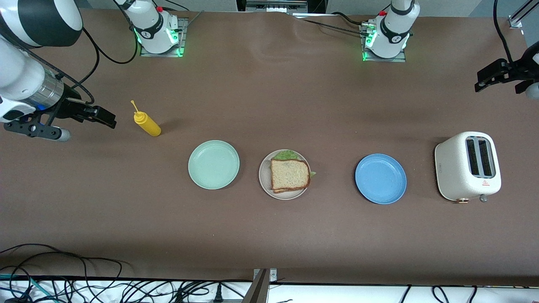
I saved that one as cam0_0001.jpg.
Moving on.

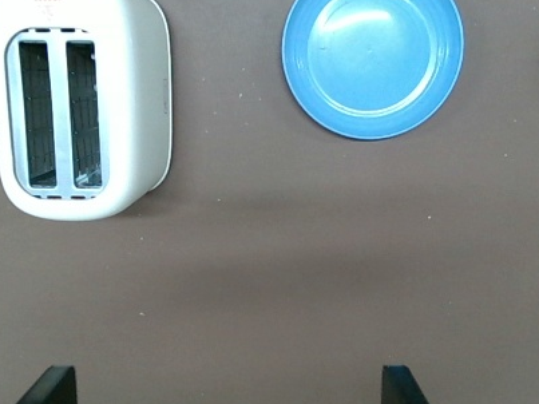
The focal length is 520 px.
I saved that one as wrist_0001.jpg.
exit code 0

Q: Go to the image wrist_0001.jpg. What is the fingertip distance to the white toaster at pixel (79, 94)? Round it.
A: 37 cm
